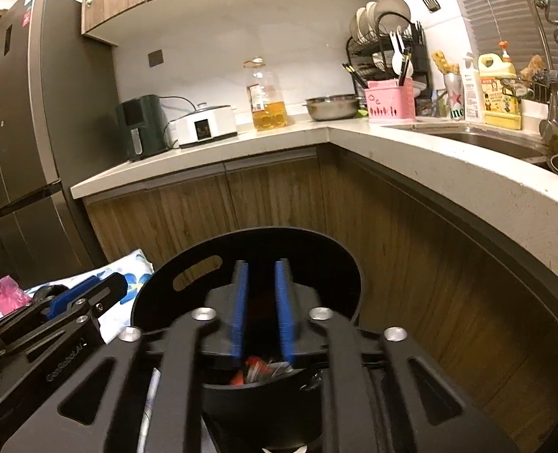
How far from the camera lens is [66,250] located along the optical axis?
0.679 metres

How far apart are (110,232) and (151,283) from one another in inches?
30.21

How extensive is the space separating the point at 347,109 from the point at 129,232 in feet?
3.442

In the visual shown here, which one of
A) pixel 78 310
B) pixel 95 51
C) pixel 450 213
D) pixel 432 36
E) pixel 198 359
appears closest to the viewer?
pixel 198 359

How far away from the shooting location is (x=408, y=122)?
1.884ft

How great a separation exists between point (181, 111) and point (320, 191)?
0.876 m

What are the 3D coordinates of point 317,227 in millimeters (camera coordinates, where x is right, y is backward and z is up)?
(137, -856, -6)

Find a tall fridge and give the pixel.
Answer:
(17, 134)

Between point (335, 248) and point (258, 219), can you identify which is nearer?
point (335, 248)

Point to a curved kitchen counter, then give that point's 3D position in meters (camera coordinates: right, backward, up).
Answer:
[445,162], at (0.180, -0.210, 0.064)

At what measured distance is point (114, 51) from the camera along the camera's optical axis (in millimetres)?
903

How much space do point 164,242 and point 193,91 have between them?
2.668ft

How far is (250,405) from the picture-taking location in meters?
0.140

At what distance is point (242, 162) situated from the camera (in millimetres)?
740

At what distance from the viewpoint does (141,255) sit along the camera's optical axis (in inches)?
19.96

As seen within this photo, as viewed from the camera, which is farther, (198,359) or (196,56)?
(196,56)

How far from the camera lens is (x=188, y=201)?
0.776 metres

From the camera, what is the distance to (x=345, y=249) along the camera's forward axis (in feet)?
0.800

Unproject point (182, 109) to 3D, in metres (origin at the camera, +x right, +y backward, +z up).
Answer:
(-0.507, -1.111, 0.617)
